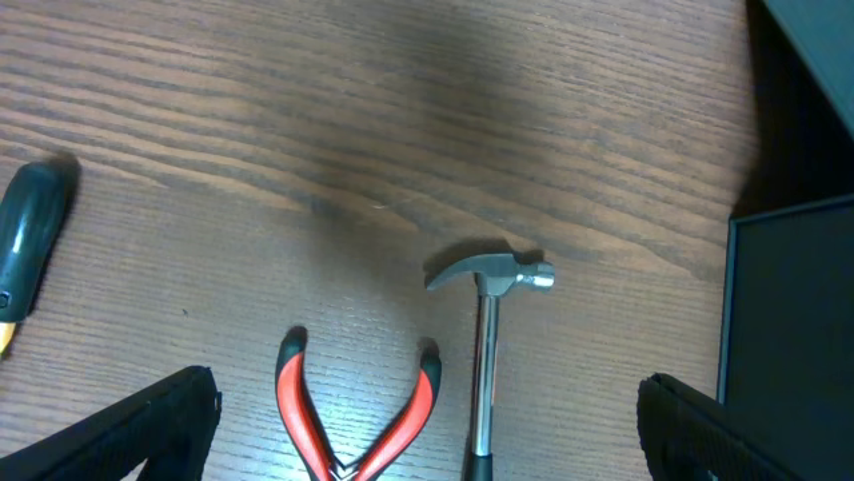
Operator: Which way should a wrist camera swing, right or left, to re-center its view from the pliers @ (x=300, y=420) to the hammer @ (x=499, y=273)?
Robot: Right.
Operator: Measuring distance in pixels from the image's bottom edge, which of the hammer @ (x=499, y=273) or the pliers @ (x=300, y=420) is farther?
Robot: The hammer.
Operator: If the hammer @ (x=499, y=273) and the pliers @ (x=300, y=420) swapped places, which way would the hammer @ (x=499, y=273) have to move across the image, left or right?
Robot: Left.
